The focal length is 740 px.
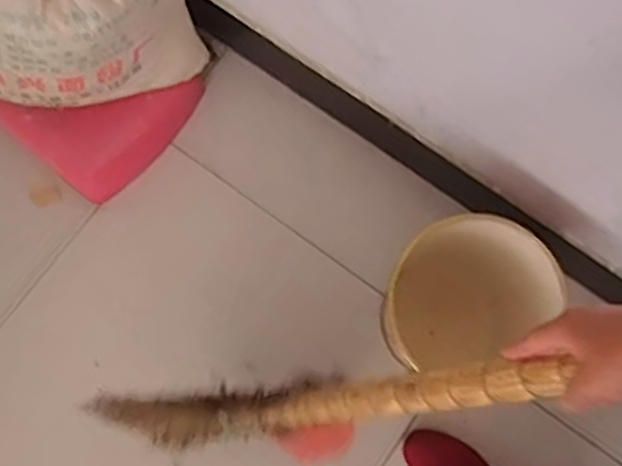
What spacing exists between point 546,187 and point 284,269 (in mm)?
431

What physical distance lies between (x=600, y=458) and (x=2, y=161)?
108.3cm

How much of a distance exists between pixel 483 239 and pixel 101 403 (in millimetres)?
577

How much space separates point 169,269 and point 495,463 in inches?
24.24

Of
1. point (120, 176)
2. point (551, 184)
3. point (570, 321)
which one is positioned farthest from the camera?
point (120, 176)

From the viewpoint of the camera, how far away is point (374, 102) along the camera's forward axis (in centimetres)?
115.4

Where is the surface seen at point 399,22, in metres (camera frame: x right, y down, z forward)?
(0.109, -0.259, 0.913)

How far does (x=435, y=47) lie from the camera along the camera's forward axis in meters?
0.914

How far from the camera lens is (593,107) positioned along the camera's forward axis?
2.677 feet

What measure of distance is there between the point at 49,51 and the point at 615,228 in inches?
31.22

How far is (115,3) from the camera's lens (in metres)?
0.934

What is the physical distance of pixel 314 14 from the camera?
1030mm

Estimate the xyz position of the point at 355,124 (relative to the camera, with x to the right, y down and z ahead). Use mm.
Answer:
(75, -184, 1258)

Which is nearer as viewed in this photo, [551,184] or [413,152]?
[551,184]

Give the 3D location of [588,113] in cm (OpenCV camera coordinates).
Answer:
(30.9, -13.3, 83.3)

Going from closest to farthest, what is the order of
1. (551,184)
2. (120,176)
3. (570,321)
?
(570,321)
(551,184)
(120,176)

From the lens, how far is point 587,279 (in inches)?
48.14

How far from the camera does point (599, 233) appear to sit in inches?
42.05

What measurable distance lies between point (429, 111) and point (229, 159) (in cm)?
35.8

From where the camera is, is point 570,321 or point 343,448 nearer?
point 570,321

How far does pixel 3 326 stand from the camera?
112.6cm

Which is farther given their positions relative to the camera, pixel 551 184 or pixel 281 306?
pixel 281 306

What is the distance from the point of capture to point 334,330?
1197 millimetres
